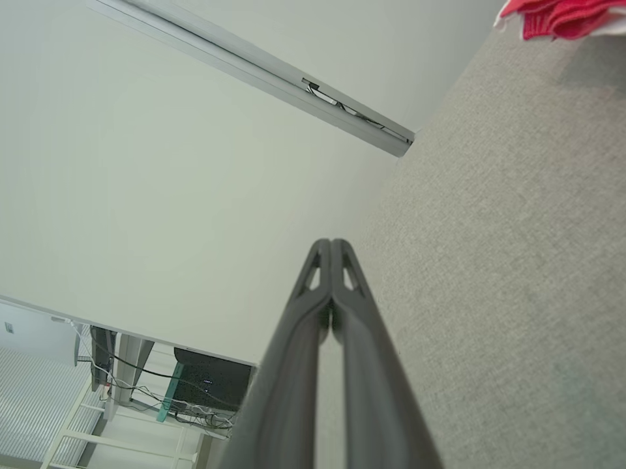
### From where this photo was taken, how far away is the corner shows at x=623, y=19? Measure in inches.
4.3 in

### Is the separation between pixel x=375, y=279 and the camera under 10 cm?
no

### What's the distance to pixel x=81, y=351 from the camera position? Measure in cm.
126.9 cm

